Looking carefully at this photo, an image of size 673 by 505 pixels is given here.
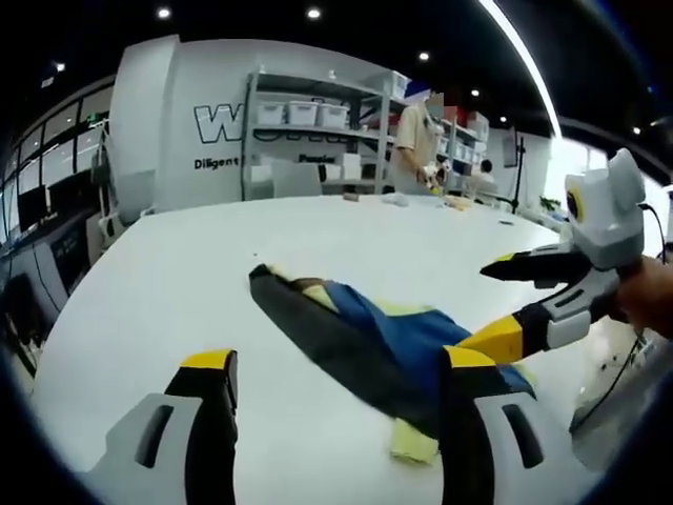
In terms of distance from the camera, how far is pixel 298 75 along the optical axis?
1.614 metres

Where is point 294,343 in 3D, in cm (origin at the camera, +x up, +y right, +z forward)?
(-10.9, -5.6, 24.9)

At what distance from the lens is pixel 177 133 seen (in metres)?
1.653

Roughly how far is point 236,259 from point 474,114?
528.0cm

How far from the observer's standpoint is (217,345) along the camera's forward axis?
8.77 inches

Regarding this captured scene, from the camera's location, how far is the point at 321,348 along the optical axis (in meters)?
0.235

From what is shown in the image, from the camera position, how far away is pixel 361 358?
0.221 meters

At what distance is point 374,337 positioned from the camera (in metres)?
0.238

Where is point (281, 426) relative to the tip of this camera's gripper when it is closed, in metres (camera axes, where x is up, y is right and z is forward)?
(-0.103, -0.050, 0.023)

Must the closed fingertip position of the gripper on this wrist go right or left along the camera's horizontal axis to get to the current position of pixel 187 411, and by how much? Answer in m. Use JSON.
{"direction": "left", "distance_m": 0.050}

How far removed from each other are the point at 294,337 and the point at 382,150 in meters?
2.556

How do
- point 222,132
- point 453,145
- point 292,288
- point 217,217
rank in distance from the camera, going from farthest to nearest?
point 453,145 > point 222,132 > point 217,217 > point 292,288

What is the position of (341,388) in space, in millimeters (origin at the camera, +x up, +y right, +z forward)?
(-136, 0, 195)

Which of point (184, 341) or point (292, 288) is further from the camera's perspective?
point (292, 288)

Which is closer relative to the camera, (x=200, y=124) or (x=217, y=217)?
(x=217, y=217)

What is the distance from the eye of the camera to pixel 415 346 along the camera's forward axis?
8.58 inches

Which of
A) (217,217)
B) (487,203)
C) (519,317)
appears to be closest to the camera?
(519,317)

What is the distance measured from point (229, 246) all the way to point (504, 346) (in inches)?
21.03

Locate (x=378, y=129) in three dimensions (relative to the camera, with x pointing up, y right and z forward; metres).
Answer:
(1.592, 0.478, 2.558)

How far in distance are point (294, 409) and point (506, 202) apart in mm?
1972

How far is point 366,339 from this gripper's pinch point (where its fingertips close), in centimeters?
12.9

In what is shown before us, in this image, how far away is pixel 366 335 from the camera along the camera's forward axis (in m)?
0.244

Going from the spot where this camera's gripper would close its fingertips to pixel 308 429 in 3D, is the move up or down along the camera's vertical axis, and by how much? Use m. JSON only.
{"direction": "down", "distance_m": 0.104}

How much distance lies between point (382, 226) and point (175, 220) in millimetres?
754

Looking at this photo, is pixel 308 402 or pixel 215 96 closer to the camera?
pixel 308 402

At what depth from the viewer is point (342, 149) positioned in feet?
9.236

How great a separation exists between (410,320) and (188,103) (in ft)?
9.125
